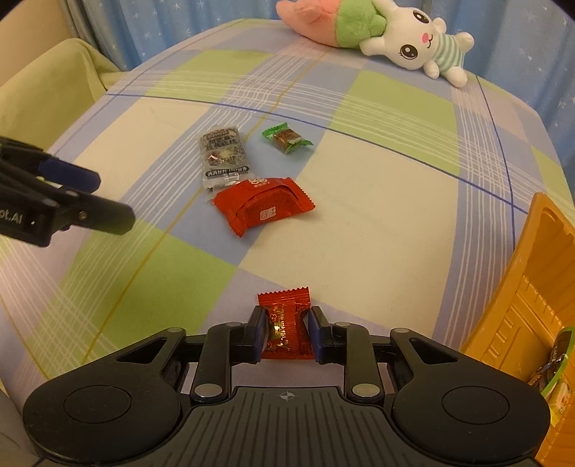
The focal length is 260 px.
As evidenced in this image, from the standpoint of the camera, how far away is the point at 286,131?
0.241 m

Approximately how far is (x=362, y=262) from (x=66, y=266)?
0.264 metres

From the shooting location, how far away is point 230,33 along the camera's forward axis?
450mm

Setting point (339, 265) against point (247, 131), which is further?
point (247, 131)

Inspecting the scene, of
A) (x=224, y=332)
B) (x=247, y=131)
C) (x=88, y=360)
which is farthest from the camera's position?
(x=247, y=131)

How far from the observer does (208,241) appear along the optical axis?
20.2cm

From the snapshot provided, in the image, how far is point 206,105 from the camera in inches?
11.61

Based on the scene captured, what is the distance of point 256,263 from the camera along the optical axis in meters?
0.192

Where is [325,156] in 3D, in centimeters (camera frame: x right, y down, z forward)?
(3.7, -8.7, 24.2)

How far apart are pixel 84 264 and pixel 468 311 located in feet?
1.067

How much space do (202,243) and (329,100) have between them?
0.228 m

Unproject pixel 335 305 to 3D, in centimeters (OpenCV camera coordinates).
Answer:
(3.3, 3.8, 17.6)

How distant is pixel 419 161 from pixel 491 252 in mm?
115

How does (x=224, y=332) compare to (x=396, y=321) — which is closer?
(x=224, y=332)

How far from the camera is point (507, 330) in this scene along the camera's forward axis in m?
0.153

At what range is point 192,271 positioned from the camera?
0.191 m

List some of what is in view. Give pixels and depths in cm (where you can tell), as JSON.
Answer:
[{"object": "large red packet", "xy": [264, 208], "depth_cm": 19.4}, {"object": "grey printed packet", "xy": [223, 157], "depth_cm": 21.6}, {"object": "small red candy", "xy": [285, 323], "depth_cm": 14.0}, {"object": "green-wrapped snack", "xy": [553, 365]}, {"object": "green-wrapped candy", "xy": [287, 138], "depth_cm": 23.6}, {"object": "orange basket", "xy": [532, 287]}]

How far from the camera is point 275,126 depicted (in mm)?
266
